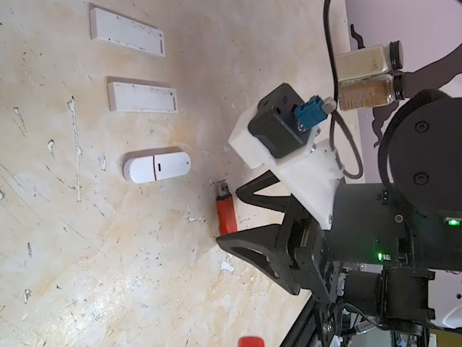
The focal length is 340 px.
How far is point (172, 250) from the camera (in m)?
0.269
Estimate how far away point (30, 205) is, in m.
0.184
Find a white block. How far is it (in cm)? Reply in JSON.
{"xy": [114, 28], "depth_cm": 22.2}
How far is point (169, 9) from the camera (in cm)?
27.5
